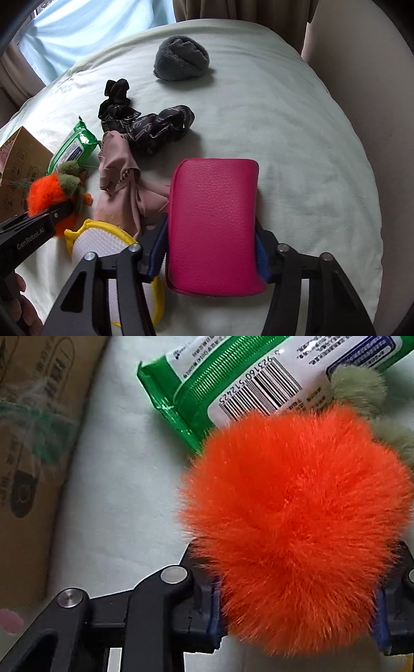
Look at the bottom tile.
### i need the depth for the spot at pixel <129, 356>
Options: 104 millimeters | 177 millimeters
177 millimeters

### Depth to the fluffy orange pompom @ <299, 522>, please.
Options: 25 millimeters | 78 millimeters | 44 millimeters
78 millimeters

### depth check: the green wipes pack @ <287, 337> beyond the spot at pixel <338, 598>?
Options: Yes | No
Yes

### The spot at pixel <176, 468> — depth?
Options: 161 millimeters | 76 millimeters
161 millimeters

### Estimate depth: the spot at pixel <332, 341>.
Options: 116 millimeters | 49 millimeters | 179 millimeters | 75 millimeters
116 millimeters

